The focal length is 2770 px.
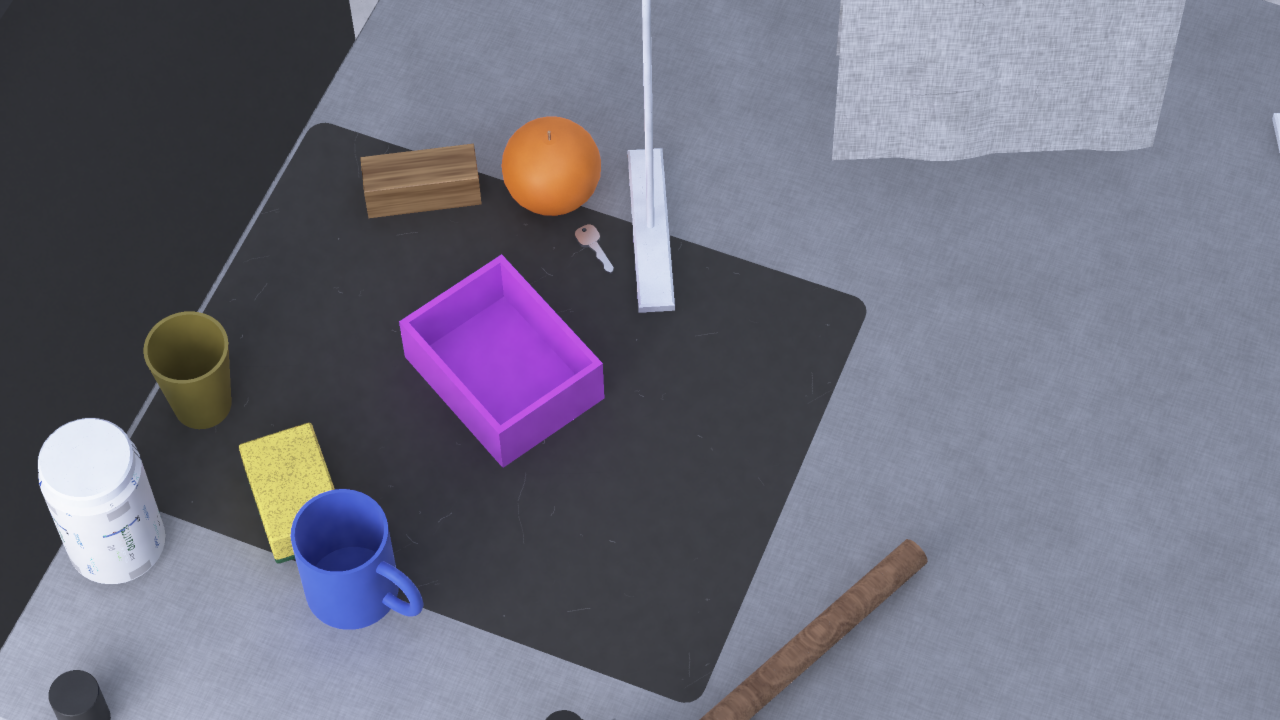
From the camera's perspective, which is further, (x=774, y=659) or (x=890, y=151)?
(x=890, y=151)

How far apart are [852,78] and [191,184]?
2.920ft

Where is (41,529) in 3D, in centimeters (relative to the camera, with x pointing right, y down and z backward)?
(-58.8, 16.7, -271.8)

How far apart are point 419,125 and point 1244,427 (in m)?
0.745

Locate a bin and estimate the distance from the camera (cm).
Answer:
[502,360], 226.8 cm

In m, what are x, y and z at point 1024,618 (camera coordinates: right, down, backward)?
(0.298, 0.200, -2.143)

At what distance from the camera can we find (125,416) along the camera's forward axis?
2.828m

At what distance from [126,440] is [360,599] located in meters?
0.214

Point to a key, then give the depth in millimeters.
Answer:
(592, 243), 2327 millimeters

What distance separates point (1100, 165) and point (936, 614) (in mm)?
455

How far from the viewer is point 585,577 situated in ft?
7.108

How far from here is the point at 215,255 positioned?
2.918 m

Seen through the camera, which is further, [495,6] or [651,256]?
[495,6]

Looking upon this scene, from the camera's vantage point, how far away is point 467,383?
88.86 inches

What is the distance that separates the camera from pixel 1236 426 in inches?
87.78

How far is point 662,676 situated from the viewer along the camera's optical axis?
83.52 inches

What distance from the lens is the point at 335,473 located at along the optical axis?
7.279 feet

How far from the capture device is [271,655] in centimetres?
213.6

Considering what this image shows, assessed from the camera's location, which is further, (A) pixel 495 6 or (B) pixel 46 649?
(A) pixel 495 6
